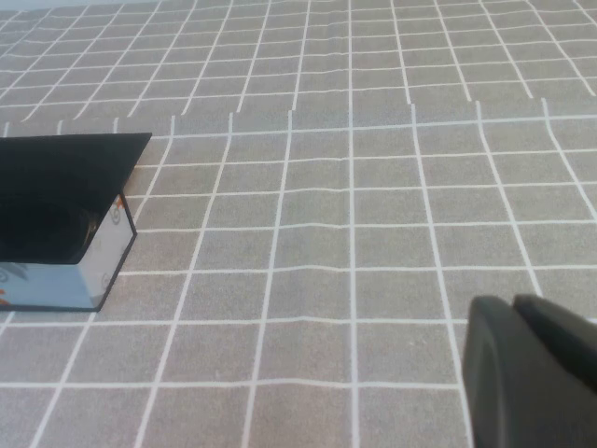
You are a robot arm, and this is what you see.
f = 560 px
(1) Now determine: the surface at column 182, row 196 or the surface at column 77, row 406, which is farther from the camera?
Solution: The surface at column 182, row 196.
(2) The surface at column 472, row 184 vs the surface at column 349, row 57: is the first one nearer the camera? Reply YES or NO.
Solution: YES.
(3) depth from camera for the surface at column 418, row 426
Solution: 24.5 cm.
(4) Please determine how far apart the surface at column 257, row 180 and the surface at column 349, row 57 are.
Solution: 21.2 cm.
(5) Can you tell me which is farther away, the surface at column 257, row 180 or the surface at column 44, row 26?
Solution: The surface at column 44, row 26.
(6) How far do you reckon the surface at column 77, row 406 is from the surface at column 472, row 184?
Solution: 27.1 cm.
